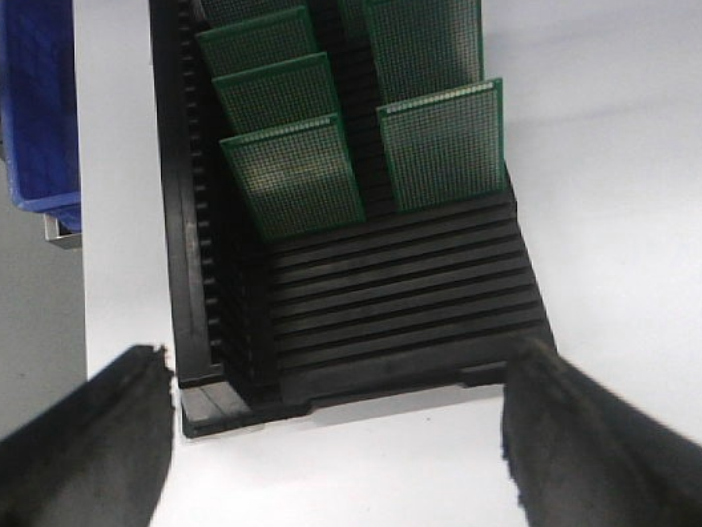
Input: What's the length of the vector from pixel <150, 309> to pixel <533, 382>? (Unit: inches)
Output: About 12.3 inches apart.
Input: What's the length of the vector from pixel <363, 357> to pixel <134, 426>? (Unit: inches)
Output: About 9.8 inches apart.
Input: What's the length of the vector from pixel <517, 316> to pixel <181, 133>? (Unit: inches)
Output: About 7.5 inches apart.
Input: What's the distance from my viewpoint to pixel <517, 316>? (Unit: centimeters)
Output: 33.7 centimeters or so.
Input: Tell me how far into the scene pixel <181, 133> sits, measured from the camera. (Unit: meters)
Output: The depth is 0.314 meters.
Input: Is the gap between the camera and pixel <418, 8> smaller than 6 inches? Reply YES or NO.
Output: NO.
